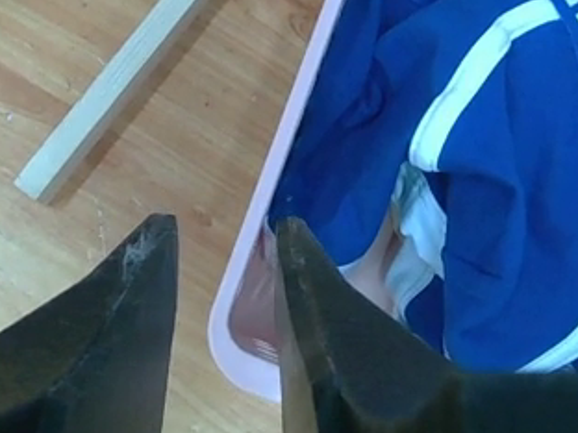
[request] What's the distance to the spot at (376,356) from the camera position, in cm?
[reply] ~8.5 centimetres
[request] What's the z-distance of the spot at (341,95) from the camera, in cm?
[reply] ~28.9 centimetres
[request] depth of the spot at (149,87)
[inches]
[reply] ~13.4 inches
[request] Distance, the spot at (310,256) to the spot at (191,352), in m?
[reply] ~0.221 metres
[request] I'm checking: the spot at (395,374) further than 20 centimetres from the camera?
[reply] no
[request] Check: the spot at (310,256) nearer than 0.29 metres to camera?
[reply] yes
